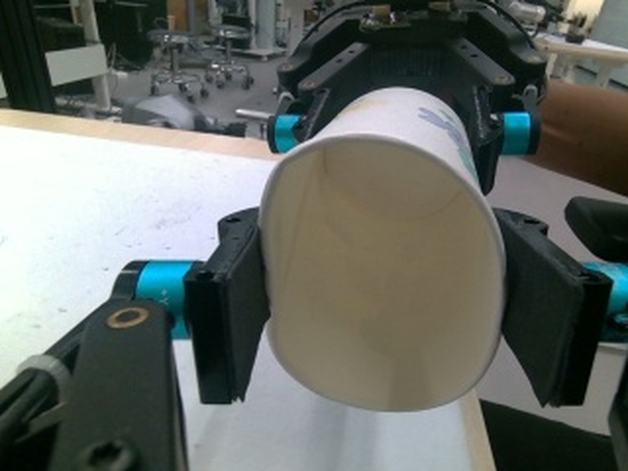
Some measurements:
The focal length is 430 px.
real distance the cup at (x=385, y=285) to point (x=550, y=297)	2 in
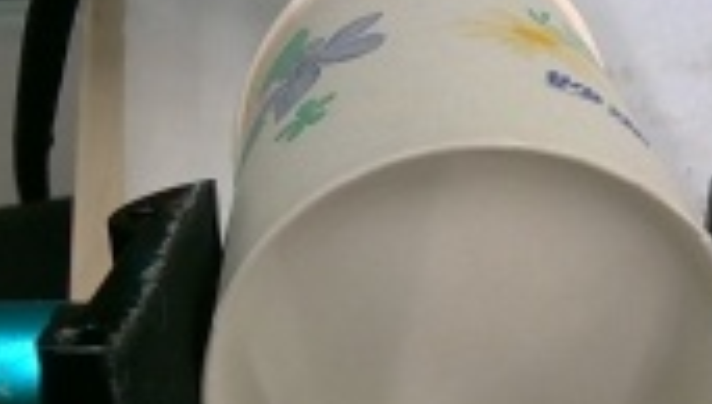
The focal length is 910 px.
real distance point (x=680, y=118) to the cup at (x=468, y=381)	9 in
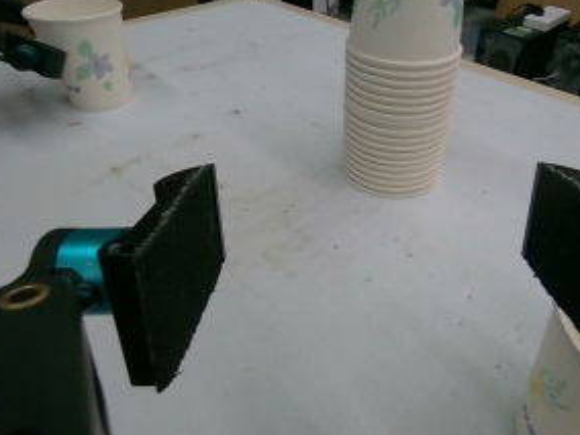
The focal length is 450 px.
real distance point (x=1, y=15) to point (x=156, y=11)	67 in
